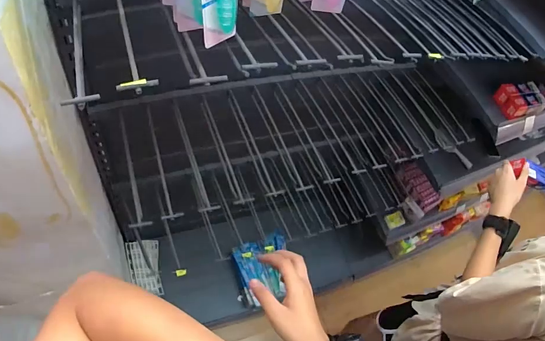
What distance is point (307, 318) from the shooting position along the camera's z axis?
0.398 m

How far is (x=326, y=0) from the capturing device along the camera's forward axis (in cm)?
38.3

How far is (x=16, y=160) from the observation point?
14.93 inches

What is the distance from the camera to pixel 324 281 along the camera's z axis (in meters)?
1.658

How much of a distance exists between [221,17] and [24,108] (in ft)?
0.792

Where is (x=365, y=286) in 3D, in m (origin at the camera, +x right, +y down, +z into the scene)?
(0.449, 0.518, 1.559)

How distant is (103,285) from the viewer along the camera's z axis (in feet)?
0.843

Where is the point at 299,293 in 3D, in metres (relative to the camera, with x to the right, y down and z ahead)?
(0.037, 0.145, 0.413)

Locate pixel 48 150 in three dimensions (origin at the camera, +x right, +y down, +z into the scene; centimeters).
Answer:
(-29.1, -2.7, 40.5)

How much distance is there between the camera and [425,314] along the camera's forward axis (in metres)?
0.740

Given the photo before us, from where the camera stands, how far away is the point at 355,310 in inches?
60.21

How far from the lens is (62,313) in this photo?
0.231 m

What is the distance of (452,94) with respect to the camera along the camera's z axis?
88.6 centimetres
